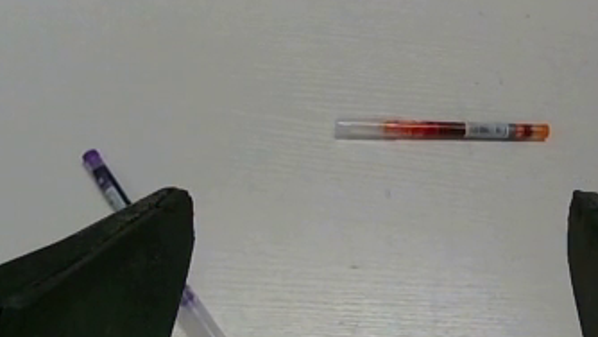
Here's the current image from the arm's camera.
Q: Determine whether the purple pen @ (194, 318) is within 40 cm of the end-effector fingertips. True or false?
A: True
